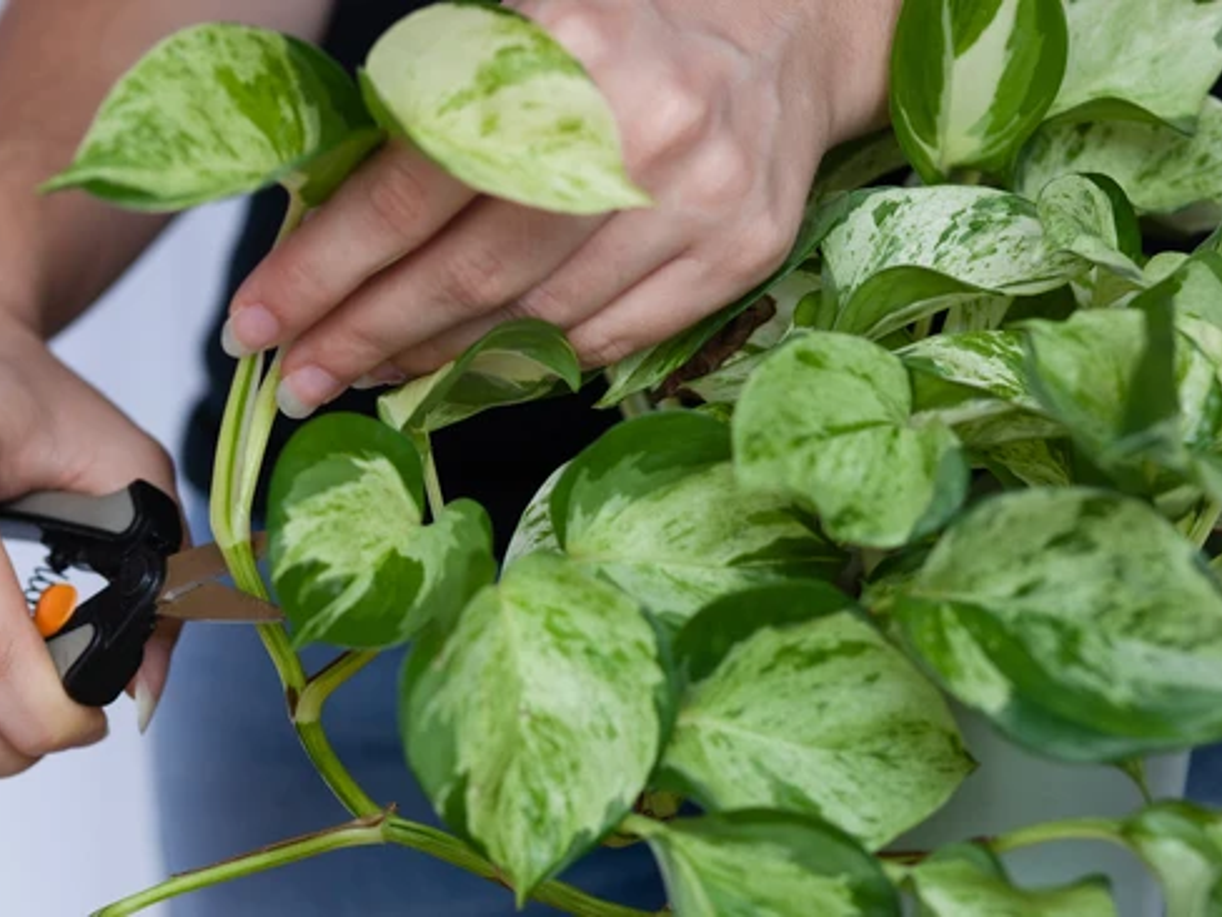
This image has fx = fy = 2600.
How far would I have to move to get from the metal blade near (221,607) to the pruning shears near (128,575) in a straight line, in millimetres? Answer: Roughly 50 millimetres in a straight line.
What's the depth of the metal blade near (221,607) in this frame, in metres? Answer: 0.606 metres or so.
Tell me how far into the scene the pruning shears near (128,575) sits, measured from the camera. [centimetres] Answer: About 64.7 centimetres.
